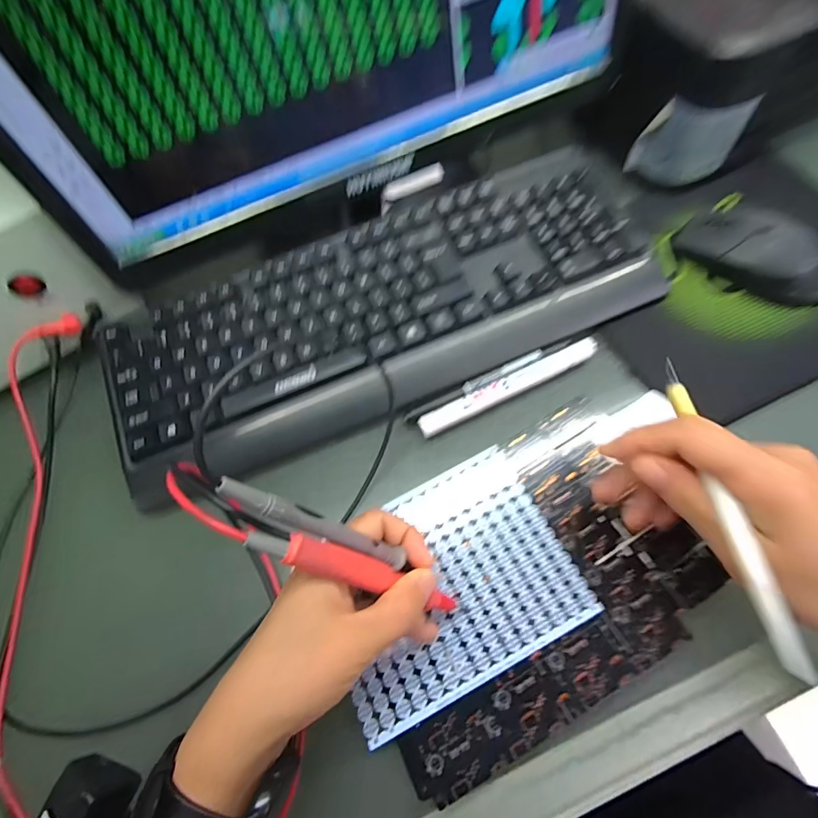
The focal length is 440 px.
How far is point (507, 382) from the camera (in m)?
0.329
